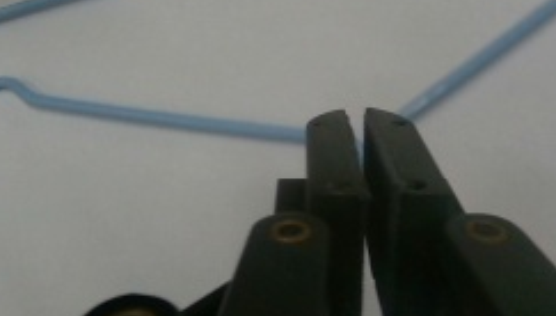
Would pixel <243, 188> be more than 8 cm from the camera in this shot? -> yes
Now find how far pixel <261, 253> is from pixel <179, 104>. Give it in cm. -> 12.9 cm
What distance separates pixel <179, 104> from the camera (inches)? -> 7.3 in
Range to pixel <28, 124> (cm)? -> 19.6 cm
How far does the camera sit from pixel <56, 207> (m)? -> 0.181 m
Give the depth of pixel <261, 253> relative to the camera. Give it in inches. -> 2.5 in
